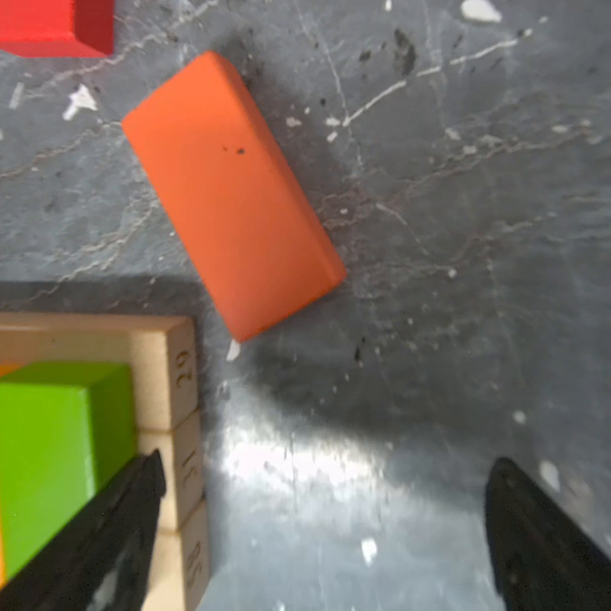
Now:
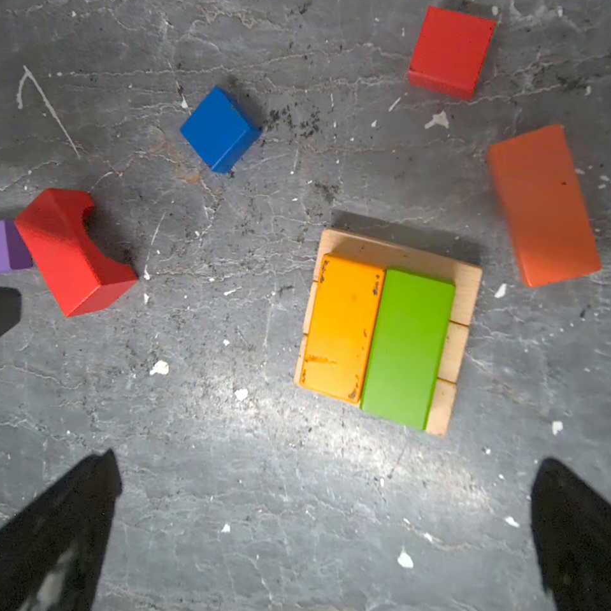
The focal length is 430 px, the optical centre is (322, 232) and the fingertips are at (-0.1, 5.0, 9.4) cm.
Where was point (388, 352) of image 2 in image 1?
[24, 525]
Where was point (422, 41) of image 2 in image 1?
out of view
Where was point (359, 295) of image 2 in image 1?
out of view
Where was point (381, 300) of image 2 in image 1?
out of view
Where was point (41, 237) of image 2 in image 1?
out of view
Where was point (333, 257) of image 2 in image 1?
out of view
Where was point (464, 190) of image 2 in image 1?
[142, 202]
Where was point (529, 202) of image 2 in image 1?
[194, 197]
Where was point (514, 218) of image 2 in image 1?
[182, 229]
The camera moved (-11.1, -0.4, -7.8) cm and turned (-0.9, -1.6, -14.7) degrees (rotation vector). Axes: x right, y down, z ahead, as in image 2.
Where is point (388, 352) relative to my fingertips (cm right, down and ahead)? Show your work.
Match in image 1: (24, 525)
Lens distortion: small
Without the rotation = (24, 525) rotated by (0.9, 1.6, 14.7) degrees = (-17, 429)
Parallax in x = -17 - 388 = -405 px
Pixels from centre = -17 - 322 = -339 px
Depth = (focal length * move right - pixels from centre * move ahead) / parallax = (430 * (-11.1) - (-339) * (-7.8)) / (-405) = (-4773 - 2644.2) / (-405) = -7417.2 / (-405) = 18.3 cm
Right of the camera ≈ 2.8 cm
Down from the camera ≈ 4.8 cm
From the fingertips = (right, down, depth) - fingertips = (2.8, 4.8, 18.3) - (-0.1, 5.0, 9.4) = (2.9, -0.2, 8.9) cm
Between the fingers? no
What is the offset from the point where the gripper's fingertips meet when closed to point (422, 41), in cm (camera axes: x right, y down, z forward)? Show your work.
Match in image 1: out of view, so can't triangulate
Estimated depth ≈ 19.1 cm
Right of the camera ≈ 4.5 cm
Down from the camera ≈ -7.9 cm
From the fingertips = (right, down, depth) - fingertips = (4.5, -7.9, 19.1) - (-0.1, 5.0, 9.4) = (4.6, -12.9, 9.7) cm
Between the fingers? no
